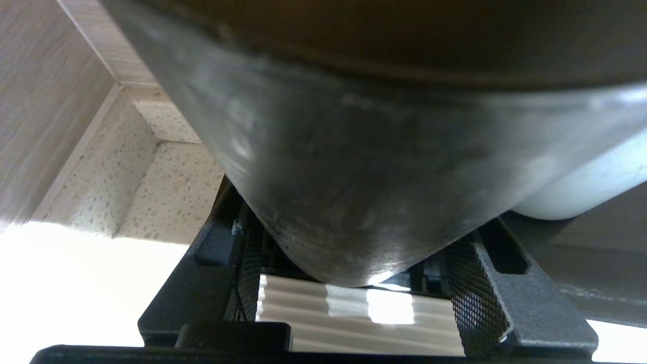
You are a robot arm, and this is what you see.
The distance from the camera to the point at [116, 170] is 20.7 centimetres.
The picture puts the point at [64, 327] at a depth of 17.5 centimetres.
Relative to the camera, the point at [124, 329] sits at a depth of 18.1 centimetres.
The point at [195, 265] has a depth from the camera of 8.3 centimetres.
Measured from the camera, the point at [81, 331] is 18.0 centimetres away.
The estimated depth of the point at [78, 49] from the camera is 18.8 centimetres.
